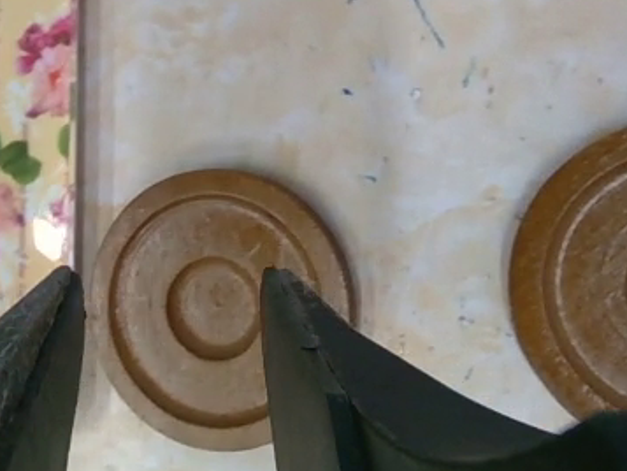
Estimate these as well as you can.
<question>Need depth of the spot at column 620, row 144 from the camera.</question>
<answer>The spot at column 620, row 144 sits about 26.1 centimetres away.</answer>
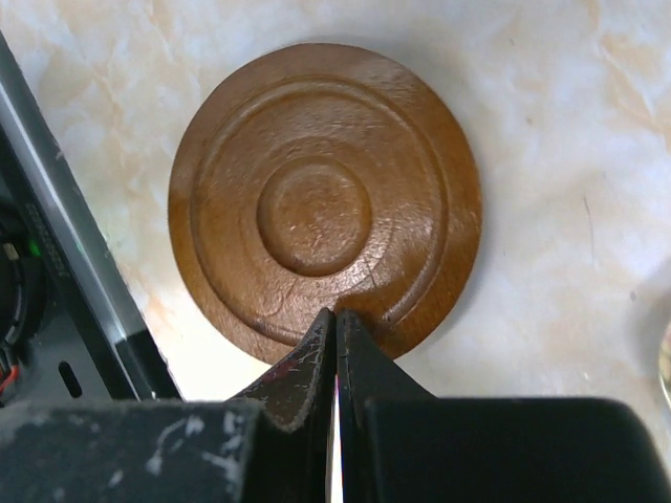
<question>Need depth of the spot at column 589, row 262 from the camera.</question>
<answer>The spot at column 589, row 262 sits about 13.8 centimetres away.</answer>
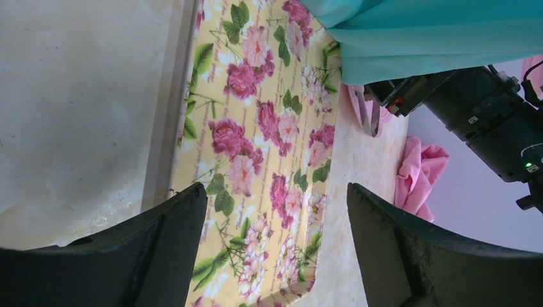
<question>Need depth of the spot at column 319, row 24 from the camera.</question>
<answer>The spot at column 319, row 24 sits about 29.0 centimetres away.</answer>
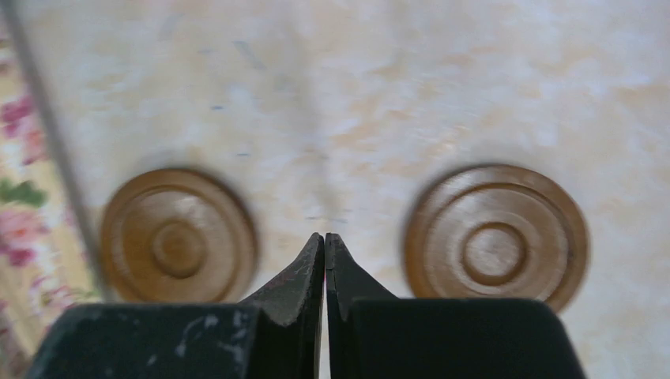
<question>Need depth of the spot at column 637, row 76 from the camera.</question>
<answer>The spot at column 637, row 76 sits about 19.3 centimetres away.</answer>
